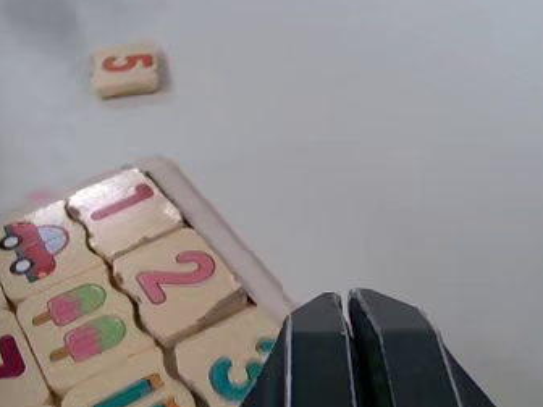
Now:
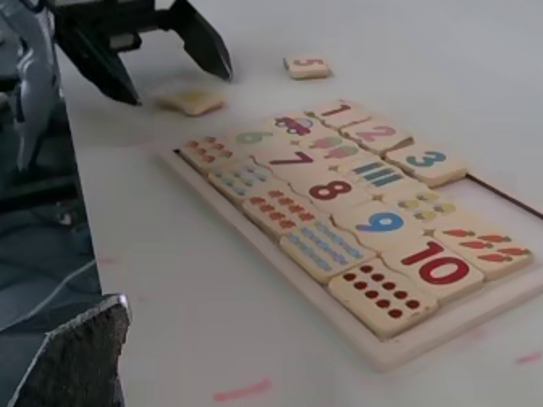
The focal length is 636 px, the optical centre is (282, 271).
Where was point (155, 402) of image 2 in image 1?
out of view
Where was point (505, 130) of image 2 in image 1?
[442, 243]
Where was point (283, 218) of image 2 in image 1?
out of view
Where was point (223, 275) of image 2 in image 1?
out of view
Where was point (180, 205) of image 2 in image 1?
out of view
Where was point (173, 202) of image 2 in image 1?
out of view
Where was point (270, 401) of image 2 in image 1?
out of view
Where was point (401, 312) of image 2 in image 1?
out of view
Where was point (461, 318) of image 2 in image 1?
out of view
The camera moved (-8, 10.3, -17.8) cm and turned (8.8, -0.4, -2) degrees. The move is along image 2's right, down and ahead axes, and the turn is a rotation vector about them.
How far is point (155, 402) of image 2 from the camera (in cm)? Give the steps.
In image 1: out of view, so can't triangulate
Depth by eye ≈ 20.8 cm
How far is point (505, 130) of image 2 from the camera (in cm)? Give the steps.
In image 1: (442, 243)
Lens distortion: small
Without the rotation = (442, 243) rotated by (-8.8, 0.4, 2) degrees = (447, 347)
Disparity in y = 347 − 130 = 217 px
Pixels from centre = 347 − 271 = 76 px
Depth = (focal length × move down − pixels from centre × move ahead) ÷ disparity = (636 × 10.3 − 76 × (-17.8)) ÷ 217 = (6550.8 − (-1352.8)) ÷ 217 = 7903.6 ÷ 217 = 36.4 cm
